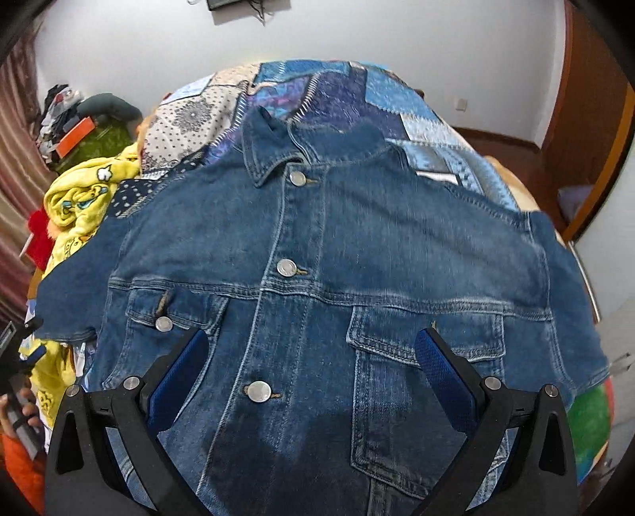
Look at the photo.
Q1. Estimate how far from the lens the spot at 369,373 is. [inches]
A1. 6.0 in from the camera.

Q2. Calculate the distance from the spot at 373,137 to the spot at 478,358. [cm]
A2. Around 25.3 cm, point to point.

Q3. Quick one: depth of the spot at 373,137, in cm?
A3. Approximately 25.7 cm.

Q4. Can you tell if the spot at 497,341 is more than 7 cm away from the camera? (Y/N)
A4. Y

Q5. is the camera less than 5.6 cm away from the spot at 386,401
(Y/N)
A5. N

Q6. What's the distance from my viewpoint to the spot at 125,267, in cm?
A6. I'd say 23.3 cm.

